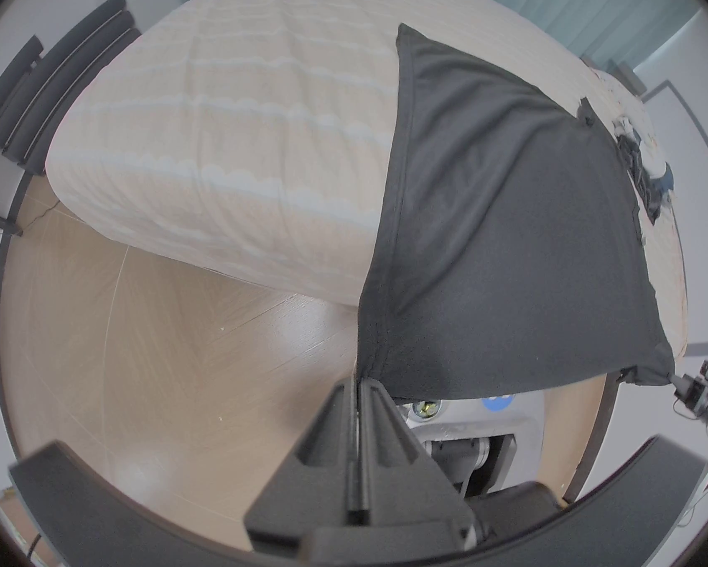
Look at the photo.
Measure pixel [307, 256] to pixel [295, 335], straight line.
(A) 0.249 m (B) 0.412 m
B
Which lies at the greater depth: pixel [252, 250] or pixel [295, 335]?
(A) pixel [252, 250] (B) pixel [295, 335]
B
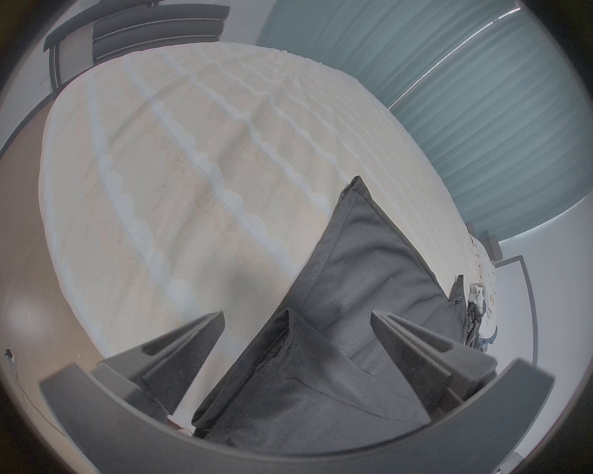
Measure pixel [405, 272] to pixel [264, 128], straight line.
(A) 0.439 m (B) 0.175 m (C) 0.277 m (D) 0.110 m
C
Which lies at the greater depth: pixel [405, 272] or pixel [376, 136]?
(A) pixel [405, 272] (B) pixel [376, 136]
B
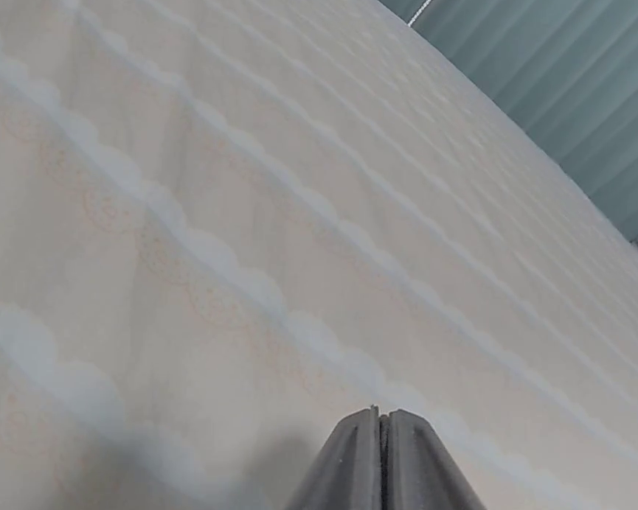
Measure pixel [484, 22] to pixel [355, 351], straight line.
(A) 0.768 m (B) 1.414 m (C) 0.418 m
B
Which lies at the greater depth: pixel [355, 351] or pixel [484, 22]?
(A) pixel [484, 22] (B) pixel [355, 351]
A
